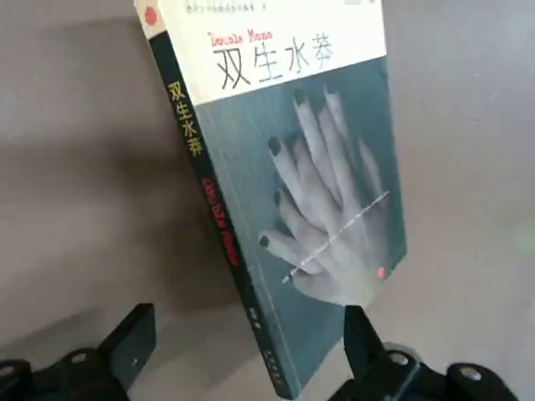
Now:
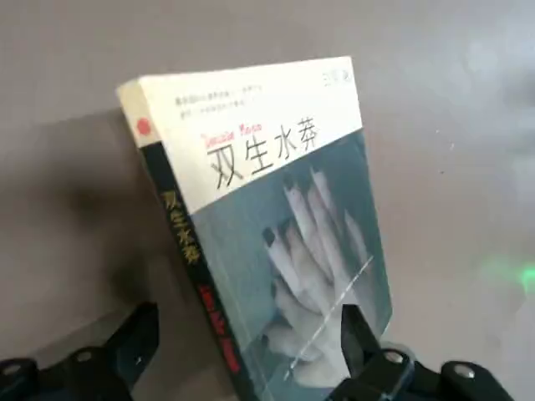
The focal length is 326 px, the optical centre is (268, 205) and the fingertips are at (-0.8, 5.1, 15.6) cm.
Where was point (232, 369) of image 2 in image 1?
[232, 262]
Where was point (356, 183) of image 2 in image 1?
[375, 114]
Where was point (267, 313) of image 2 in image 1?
[269, 218]
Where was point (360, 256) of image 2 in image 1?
[374, 188]
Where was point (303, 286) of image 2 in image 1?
[308, 202]
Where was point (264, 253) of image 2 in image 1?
[269, 161]
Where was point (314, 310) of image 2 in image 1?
[319, 227]
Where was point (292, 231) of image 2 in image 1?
[300, 147]
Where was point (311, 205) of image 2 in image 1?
[322, 125]
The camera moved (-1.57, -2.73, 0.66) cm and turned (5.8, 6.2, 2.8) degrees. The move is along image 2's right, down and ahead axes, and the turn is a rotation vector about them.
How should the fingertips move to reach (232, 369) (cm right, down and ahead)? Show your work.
Match in image 1: (232, 262)
Lens distortion: small
With the camera's turn undone = (232, 262) rotated by (-5.8, -6.2, -2.8) degrees = (198, 301)
Shift in y = 301 − 369 = -68 px
Pixels from centre = 301 − 205 = 96 px
Depth = (focal length × move down − pixels from centre × move ahead) ÷ shift = (326 × (-2.73) − 96 × 0.66) ÷ (-68) = (-889.98 − 63.36) ÷ (-68) = -953.34 ÷ (-68) = 14.0 cm
Right of the camera = (x − centre x) × depth ÷ focal length = (232 − 268) × 14.0 ÷ 326 = -1.5 cm
Down from the camera = (y − centre y) × depth ÷ focal length = (369 − 205) × 14.0 ÷ 326 = 7.0 cm
From the fingertips = (right, down, depth) − fingertips = (-1.5, 7.0, 14.0) − (-0.8, 5.1, 15.6) = (-0.7, 1.9, -1.6) cm
Between the fingers? no
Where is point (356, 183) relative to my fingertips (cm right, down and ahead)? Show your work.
Match in image 1: (375, 114)
Lens distortion: small
With the camera's turn undone = (375, 114) rotated by (-5.8, -6.2, -2.8) degrees = (332, 147)
Shift in y = 147 − 183 = -36 px
Pixels from centre = 147 − 205 = -58 px
Depth = (focal length × move down − pixels from centre × move ahead) ÷ shift = (326 × (-2.73) − (-58) × 0.66) ÷ (-36) = (-889.98 − (-38.28)) ÷ (-36) = -851.7 ÷ (-36) = 23.7 cm
Right of the camera = (x − centre x) × depth ÷ focal length = (356 − 268) × 23.7 ÷ 326 = 6.4 cm
Down from the camera = (y − centre y) × depth ÷ focal length = (183 − 205) × 23.7 ÷ 326 = -1.6 cm
From the fingertips = (right, down, depth) − fingertips = (6.4, -1.6, 23.7) − (-0.8, 5.1, 15.6) = (7.2, -6.7, 8.1) cm
Between the fingers? no
